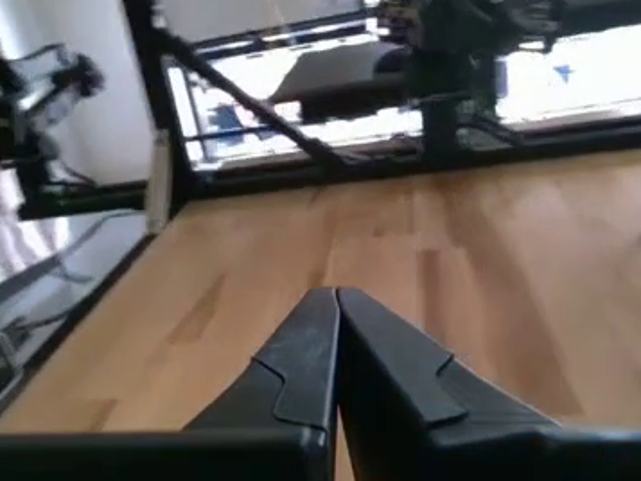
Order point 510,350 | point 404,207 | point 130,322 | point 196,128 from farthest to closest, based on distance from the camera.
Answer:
point 196,128, point 404,207, point 130,322, point 510,350

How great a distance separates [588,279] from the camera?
1.547 ft

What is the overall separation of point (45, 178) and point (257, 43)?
109.93 inches

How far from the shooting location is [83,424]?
15.89 inches

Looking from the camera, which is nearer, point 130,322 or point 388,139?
point 130,322

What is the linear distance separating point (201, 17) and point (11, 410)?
3387 mm

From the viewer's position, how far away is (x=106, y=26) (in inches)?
117.25

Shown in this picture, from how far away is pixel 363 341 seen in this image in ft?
0.273

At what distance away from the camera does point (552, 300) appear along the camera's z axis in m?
0.453

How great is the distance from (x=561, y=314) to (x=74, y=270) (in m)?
2.755

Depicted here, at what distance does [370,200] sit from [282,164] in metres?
0.167

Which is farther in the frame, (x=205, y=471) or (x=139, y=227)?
(x=139, y=227)

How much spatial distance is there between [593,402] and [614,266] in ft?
0.552

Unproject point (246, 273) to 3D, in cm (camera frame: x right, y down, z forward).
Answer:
(-7.4, 3.3, 57.9)

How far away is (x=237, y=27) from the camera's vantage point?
3.433 meters

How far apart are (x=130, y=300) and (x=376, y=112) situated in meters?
0.698

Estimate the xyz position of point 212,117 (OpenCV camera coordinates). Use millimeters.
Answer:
(-153, -175, 815)

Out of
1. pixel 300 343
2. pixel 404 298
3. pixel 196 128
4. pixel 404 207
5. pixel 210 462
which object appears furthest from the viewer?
pixel 196 128

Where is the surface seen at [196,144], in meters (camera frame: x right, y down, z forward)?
(-0.176, -0.136, 0.813)

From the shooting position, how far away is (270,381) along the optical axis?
0.069m

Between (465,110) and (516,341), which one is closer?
(516,341)

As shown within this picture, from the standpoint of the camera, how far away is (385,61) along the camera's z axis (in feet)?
3.856

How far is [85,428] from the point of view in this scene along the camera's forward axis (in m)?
0.399
